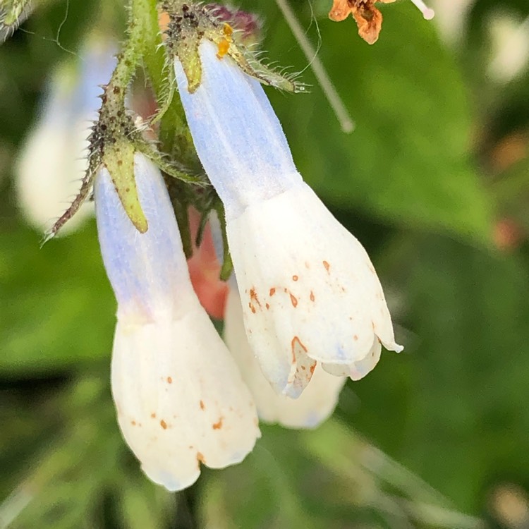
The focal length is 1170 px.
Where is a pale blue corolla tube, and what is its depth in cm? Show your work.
Position in the image: (284, 238)
Endpoints: (199, 46), (355, 379)
Size in pixels = √((355 - 199)² + (379 - 46)²) = 368 px
Actual size ≈ 1.5 cm
Depth = focal length · actual size / size in pixels = 1170 · 1.5 / 368 = 4.8 cm
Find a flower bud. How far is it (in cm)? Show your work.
Position in the image: (62, 140)
Endpoints: (35, 226), (93, 41)
Size in pixels = √((93 - 35)² + (226 - 41)²) = 194 px
Actual size ≈ 1.4 cm
Depth = focal length · actual size / size in pixels = 1170 · 1.4 / 194 = 8.4 cm
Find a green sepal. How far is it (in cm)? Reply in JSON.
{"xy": [125, 180], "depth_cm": 5.2}
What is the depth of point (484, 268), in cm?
10.8
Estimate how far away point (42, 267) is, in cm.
8.5
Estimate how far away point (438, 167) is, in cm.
8.0
